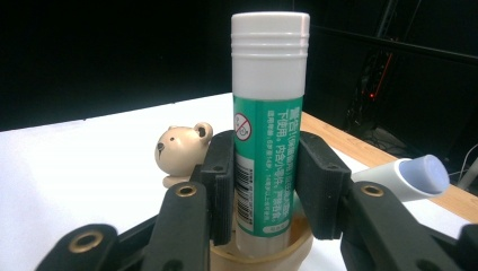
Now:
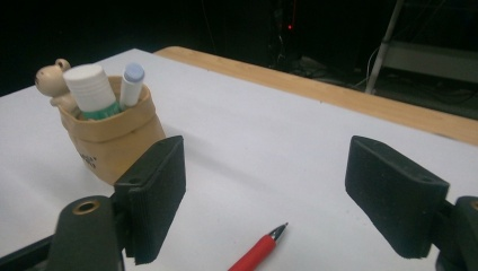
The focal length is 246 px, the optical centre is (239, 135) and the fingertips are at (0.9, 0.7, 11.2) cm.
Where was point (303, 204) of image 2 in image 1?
out of view
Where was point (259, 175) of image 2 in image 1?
out of view
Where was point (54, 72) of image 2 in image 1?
[189, 141]
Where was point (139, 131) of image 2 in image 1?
out of view
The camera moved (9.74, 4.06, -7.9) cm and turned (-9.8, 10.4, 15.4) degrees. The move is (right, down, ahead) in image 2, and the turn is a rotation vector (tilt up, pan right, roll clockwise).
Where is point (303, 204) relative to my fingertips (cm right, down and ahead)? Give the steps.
Match in image 1: out of view, so can't triangulate
Depth ≈ 20.9 cm
Right of the camera = (x - centre x) * depth / focal length = (303 - 239) * 20.9 / 246 = 5.4 cm
Down from the camera = (y - centre y) * depth / focal length = (204 - 135) * 20.9 / 246 = 5.9 cm
Offset = (right, down, depth) - fingertips = (5.4, 5.9, 20.9) - (0.9, 0.7, 11.2) = (4.5, 5.2, 9.7) cm
Would the fingertips close on that exact spot? no
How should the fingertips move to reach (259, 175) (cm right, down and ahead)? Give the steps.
Match in image 1: out of view, so can't triangulate
Depth ≈ 23.6 cm
Right of the camera = (x - centre x) * depth / focal length = (259 - 239) * 23.6 / 246 = 1.9 cm
Down from the camera = (y - centre y) * depth / focal length = (175 - 135) * 23.6 / 246 = 3.8 cm
Offset = (right, down, depth) - fingertips = (1.9, 3.8, 23.6) - (0.9, 0.7, 11.2) = (1.0, 3.1, 12.4) cm
Would the fingertips close on that exact spot? no
